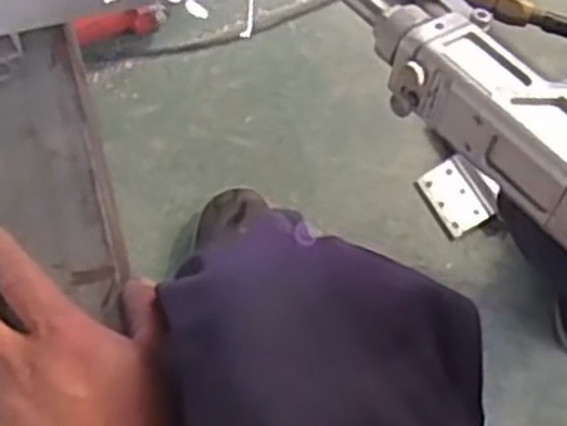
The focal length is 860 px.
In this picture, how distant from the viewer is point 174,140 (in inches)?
37.10

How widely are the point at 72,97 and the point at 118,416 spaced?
18.8 cm

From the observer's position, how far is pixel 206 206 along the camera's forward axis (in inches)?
36.74

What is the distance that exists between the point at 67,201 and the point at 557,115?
0.881ft

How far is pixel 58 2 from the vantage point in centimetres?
44.6

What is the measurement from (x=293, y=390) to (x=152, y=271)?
595 millimetres

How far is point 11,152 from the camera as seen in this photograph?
48.4cm

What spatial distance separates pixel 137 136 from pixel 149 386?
561 millimetres

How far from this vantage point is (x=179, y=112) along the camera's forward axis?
0.95m

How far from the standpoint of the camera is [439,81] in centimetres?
34.3

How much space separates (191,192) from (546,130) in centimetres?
64.3

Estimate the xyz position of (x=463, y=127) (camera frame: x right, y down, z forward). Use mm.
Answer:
(71, -34, 339)

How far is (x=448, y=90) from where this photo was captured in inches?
13.39

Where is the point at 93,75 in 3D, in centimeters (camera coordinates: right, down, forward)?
(-21.3, -15.4, 95.6)

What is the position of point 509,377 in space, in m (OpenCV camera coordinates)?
(0.238, 0.172, 0.921)

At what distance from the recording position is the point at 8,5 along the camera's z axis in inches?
17.42

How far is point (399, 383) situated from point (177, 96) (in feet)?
2.14

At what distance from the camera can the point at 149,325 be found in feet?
1.45
